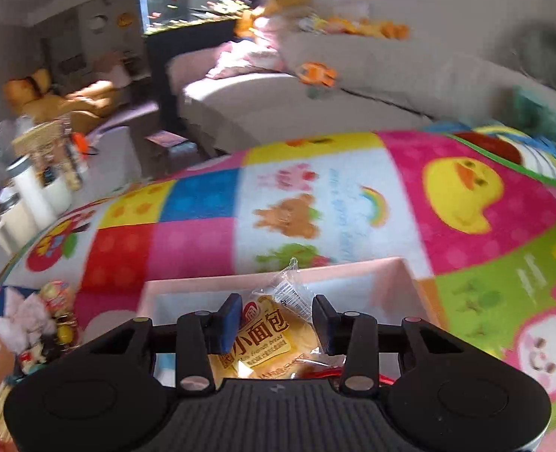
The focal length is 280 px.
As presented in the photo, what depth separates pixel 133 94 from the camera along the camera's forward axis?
10.370 ft

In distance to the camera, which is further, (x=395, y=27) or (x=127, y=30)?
(x=127, y=30)

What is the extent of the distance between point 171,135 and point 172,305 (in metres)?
1.460

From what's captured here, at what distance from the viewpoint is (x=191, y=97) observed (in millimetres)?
1405

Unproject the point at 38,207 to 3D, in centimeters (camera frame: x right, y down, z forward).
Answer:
(-58.1, -5.1, 49.2)

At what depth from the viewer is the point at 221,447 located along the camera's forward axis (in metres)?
0.038

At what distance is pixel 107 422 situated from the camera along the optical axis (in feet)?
0.125

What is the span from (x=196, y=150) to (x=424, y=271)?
3.948ft

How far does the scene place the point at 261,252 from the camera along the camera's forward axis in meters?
0.283

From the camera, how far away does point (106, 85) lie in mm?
1823

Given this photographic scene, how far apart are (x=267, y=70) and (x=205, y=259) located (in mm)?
1606

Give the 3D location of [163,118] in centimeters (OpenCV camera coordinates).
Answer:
(-91.0, -86.1, 198.1)

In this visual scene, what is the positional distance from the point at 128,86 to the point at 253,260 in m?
3.856

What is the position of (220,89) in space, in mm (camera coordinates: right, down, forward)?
(-290, -693, 1281)

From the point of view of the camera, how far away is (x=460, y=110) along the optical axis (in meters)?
0.725

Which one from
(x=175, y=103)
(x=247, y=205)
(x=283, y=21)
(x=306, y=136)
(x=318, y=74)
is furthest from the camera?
(x=175, y=103)

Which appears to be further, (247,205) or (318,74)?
(318,74)

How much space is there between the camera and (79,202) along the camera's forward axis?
658 millimetres

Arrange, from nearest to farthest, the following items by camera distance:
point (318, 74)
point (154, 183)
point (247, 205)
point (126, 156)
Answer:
point (247, 205)
point (154, 183)
point (126, 156)
point (318, 74)

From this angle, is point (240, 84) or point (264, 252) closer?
point (264, 252)

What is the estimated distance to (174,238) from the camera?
0.983ft

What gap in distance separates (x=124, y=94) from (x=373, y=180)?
3742 mm

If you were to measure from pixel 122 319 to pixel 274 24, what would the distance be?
185.8 centimetres
